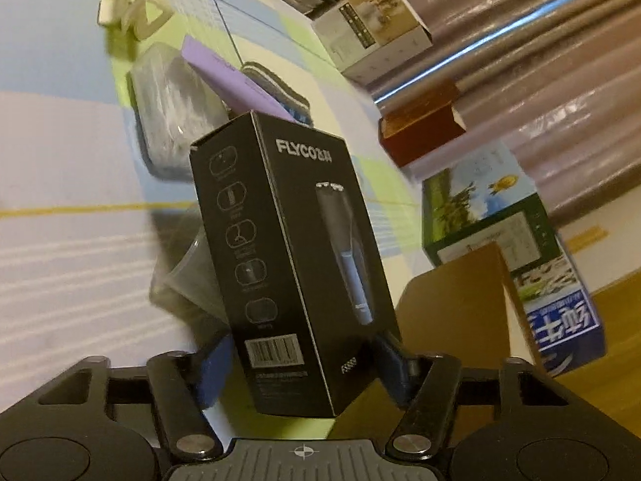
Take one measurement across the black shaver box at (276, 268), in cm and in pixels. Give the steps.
Physical size ≈ 7.2 cm
Edges: (218, 285), (376, 242)
Size in pixels = √((376 − 218)² + (285 − 242)²) = 164 px
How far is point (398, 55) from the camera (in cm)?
64.5
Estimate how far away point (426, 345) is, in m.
0.26
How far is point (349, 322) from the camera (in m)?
0.15
